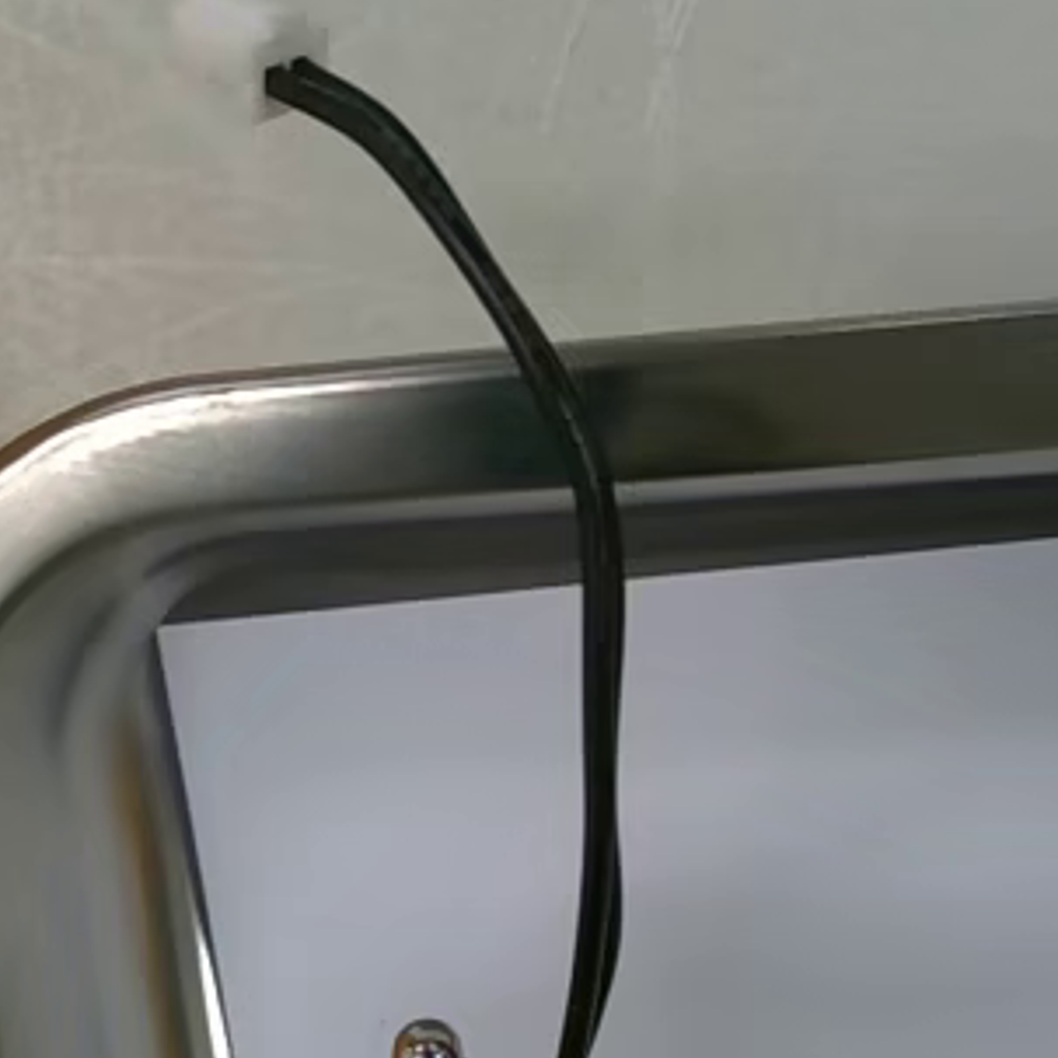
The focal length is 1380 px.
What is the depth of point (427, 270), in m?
0.143
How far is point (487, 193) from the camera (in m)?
0.141
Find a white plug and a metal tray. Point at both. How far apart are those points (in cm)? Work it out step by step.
White plug: pixel (228, 40), depth ~ 13.9 cm
Metal tray: pixel (36, 927), depth ~ 13.8 cm
Gap in the image plane ~ 9.2 cm
Depth gap = 13.9 - 13.8 = 0.1 cm
Total distance = sqrt(gap in the image plane**2 + depth gap**2) = sqrt(9.2**2 + 0.1**2) = 9.2 cm
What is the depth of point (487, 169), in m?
0.140
